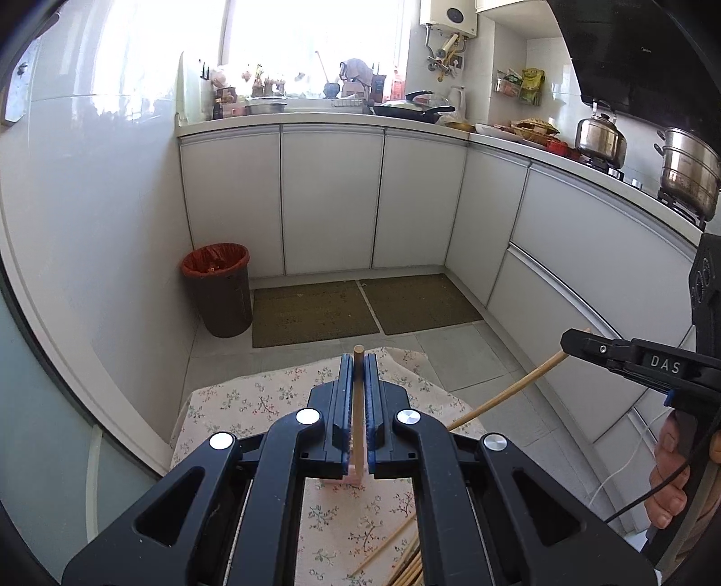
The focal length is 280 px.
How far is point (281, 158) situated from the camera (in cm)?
92.2

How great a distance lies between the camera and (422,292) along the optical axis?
134.1cm

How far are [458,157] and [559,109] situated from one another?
2.474 feet

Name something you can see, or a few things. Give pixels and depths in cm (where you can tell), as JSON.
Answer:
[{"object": "wooden chopstick", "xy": [358, 406]}, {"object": "brown bin", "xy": [221, 293], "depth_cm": 87.1}, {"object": "stove", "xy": [680, 208]}]

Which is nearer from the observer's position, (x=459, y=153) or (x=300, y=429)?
(x=300, y=429)

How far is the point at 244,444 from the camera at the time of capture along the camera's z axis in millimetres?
72

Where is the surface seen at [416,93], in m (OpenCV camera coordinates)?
(0.267, -0.962, 1.055)

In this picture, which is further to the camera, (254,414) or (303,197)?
(303,197)

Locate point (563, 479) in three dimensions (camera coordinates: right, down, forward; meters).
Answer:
(0.641, 0.583, 0.543)

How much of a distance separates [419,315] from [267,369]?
675 millimetres

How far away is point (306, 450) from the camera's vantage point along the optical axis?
0.070 m

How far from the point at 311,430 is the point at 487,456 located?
0.052 meters

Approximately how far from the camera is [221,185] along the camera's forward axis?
0.913m

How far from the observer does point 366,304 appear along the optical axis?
1.232 meters

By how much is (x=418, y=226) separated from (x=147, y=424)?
124.5 cm

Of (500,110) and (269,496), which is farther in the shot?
(500,110)

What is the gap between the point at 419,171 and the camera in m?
1.092

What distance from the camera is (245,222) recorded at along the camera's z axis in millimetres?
1032
